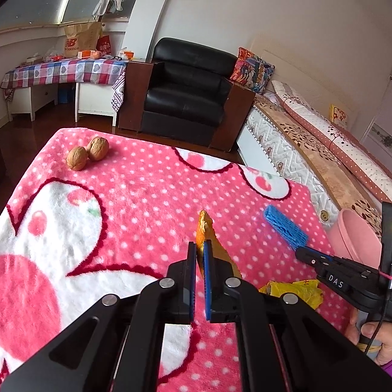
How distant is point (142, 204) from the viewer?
0.730 ft

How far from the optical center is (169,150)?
30.2 cm

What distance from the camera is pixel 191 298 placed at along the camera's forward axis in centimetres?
7.3

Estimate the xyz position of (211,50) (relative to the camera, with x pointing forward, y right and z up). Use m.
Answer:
(1.320, 0.138, 1.345)

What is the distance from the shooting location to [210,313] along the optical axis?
0.07 metres

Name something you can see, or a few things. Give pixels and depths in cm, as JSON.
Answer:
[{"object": "orange peel", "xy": [205, 224], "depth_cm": 12.3}]

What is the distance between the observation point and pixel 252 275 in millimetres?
197

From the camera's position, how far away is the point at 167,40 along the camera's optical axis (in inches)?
49.23

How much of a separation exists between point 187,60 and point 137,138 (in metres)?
0.86

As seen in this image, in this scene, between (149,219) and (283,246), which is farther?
(283,246)

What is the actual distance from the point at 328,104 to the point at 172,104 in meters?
1.90

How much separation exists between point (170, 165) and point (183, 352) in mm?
253

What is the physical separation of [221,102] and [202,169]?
1165 mm

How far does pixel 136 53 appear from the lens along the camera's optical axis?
51.95 inches

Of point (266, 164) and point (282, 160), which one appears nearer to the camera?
point (282, 160)

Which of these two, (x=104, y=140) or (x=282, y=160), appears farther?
(x=282, y=160)

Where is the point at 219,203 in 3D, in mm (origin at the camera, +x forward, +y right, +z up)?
(267, 34, -10)

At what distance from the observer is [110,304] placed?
0.06 metres
